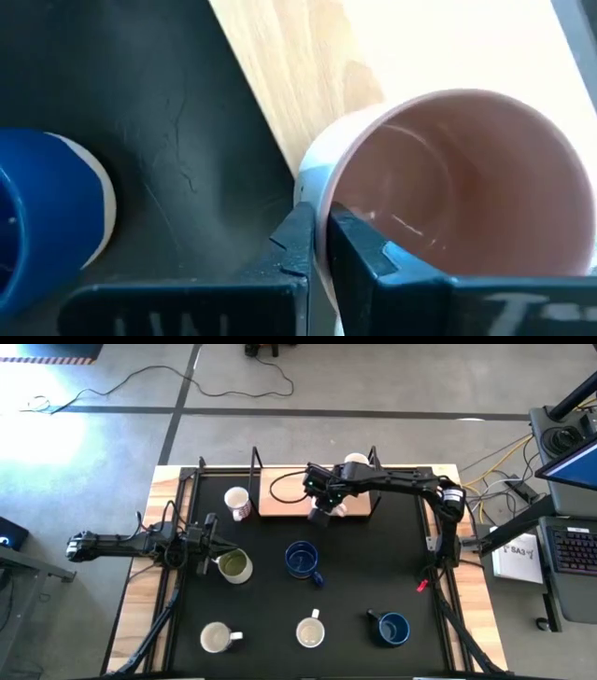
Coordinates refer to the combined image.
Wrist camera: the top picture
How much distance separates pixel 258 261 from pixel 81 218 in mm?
152

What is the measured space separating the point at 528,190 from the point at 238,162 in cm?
16.9

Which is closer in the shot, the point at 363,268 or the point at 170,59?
the point at 363,268

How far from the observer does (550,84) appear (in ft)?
0.639

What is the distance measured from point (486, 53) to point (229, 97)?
172mm

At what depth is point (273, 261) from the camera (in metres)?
0.066

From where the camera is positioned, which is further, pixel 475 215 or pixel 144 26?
pixel 144 26

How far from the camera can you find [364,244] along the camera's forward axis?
0.246 ft

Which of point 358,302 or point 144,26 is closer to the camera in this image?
point 358,302

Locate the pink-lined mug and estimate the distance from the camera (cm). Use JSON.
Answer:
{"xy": [448, 177], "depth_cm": 15.8}

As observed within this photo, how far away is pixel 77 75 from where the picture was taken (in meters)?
0.210

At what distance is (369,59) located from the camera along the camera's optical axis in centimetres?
18.4

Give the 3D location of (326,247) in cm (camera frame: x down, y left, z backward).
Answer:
(2.6, -1.0, -10.0)

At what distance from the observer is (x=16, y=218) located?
0.451 ft

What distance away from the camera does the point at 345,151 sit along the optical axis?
93 millimetres

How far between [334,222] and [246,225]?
0.473 ft

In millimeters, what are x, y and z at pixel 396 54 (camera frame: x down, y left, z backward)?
(-69, -61, -185)

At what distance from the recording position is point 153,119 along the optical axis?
21.5cm
